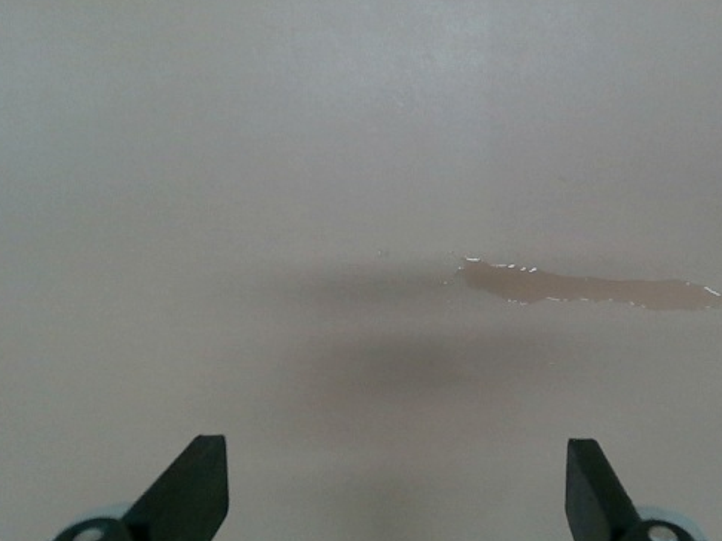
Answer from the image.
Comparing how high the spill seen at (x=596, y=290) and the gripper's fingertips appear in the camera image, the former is higher.
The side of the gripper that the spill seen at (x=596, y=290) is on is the right.
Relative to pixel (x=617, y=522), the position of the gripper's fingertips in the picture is higher.
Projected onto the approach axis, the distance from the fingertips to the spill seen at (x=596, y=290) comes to 39.6 centimetres.
